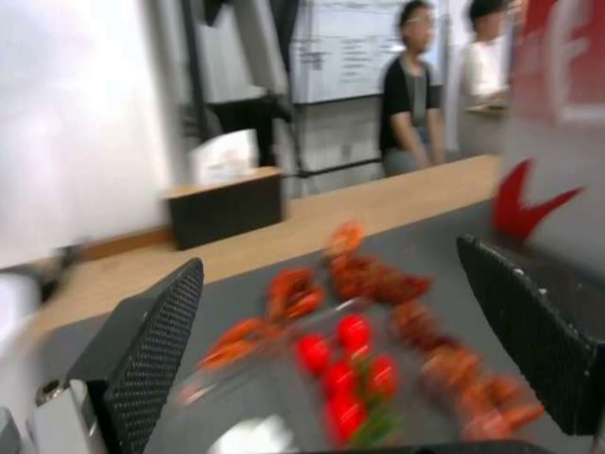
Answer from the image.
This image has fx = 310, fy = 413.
Question: How far does pixel [173, 179] lie from the point of view of this shot (centimetres)? Digits only.
Answer: 64.5

Question: Need depth of pixel [116, 282] from the camera. (Unit: centimetres) Digits only.
Answer: 47.7

Question: Does pixel [56, 132] lie farther from the camera than pixel [502, 282]? Write 1 for yes and 0 for no.
Answer: 1

Question: Looking at this photo, would you say pixel [564, 20] is nearer to the camera than pixel [292, 384]? Write 1 for yes and 0 for no.
Answer: 0

Question: How far apart, point to point, are pixel [56, 132] and pixel [158, 253] (centimetres)? Digits only.
Answer: 28.4

Question: In three-dimensional space, how far apart are pixel [564, 20] and pixel [292, 384] (centimetres)? Digits only.
Answer: 47.4

Question: What's the depth to pixel [158, 253] (centimetres)? Digits only.
Answer: 55.4

